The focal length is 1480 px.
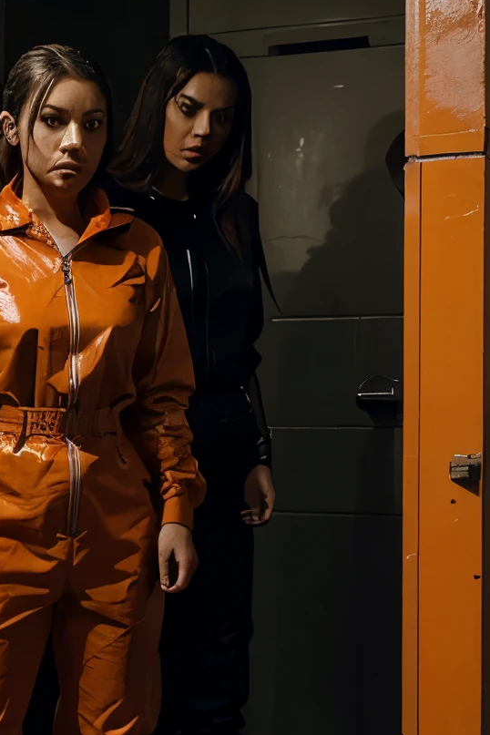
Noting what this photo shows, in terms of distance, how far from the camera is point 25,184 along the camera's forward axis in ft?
9.19

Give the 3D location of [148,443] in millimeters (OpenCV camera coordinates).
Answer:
(-186, 145, 2838)

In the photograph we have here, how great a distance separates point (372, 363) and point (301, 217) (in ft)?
1.52

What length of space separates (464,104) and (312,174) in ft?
4.68

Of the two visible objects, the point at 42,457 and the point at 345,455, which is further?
the point at 345,455

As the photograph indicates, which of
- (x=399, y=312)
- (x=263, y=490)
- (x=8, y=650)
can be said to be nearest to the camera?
(x=8, y=650)

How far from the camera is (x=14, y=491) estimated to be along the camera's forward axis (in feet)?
8.51

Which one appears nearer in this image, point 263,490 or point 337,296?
point 263,490

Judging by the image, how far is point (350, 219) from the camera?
4078 mm

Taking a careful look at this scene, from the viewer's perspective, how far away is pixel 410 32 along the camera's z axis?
278 centimetres

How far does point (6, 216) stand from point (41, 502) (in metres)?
0.53

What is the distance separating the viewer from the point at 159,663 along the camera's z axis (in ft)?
10.1

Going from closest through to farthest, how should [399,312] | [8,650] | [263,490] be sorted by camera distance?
1. [8,650]
2. [263,490]
3. [399,312]

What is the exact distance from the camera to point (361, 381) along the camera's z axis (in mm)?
4032

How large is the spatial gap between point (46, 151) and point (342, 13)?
1.63 m

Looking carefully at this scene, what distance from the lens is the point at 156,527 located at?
9.06 ft

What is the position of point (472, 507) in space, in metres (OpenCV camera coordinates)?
(0.41, 0.25, 2.68)

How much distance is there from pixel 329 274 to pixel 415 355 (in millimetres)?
1361

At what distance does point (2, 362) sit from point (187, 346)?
41 cm

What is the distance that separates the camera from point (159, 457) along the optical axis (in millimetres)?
2818

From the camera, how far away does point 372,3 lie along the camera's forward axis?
4.09 m

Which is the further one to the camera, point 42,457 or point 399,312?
point 399,312

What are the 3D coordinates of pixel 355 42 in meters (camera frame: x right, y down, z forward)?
(0.30, -0.88, 4.11)
